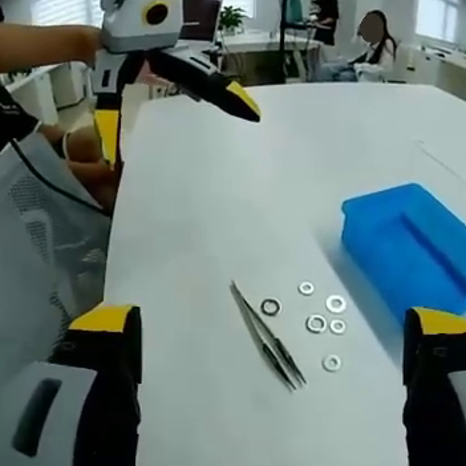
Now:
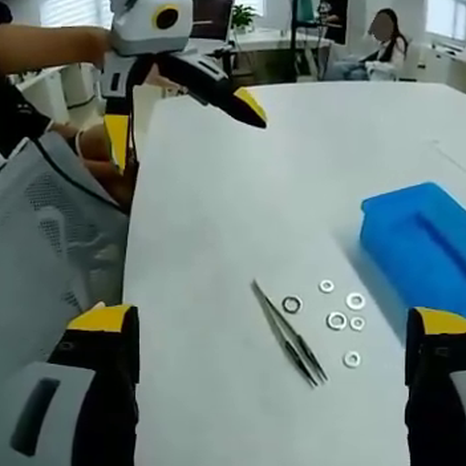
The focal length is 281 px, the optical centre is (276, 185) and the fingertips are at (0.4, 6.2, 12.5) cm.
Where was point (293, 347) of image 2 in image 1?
[271, 350]
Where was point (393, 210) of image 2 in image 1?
[376, 211]
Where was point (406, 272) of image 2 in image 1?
[389, 274]
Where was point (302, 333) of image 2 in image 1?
[280, 336]
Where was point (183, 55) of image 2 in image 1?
[175, 51]
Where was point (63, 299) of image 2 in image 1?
[48, 300]
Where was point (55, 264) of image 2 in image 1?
[41, 266]
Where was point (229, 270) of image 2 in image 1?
[210, 271]
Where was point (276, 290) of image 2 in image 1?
[255, 292]
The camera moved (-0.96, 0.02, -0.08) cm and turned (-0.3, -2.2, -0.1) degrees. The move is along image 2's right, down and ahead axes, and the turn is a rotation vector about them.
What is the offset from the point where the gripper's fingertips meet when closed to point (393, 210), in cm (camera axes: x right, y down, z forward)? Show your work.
In image 1: (376, 211)
Lens distortion: small
With the camera's turn undone = (376, 211) rotated by (0.3, 2.2, 0.1) degrees = (388, 210)
Shift in x = 388 - 393 = -5 px, too small to triangulate
Depth ≈ 31.9 cm
Right of the camera ≈ 14.2 cm
Down from the camera ≈ 3.0 cm
From the fingertips = (right, down, depth) - fingertips = (14.2, 3.0, 31.9) - (0.4, 6.2, 12.5) = (13.8, -3.2, 19.4) cm
Between the fingers? no
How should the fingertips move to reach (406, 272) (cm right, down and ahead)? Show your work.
In image 1: (389, 274)
Lens distortion: too large to triangulate
Depth ≈ 23.2 cm
Right of the camera ≈ 12.1 cm
Down from the camera ≈ 8.1 cm
From the fingertips = (right, down, depth) - fingertips = (12.1, 8.1, 23.2) - (0.4, 6.2, 12.5) = (11.7, 1.9, 10.7) cm
Between the fingers? no
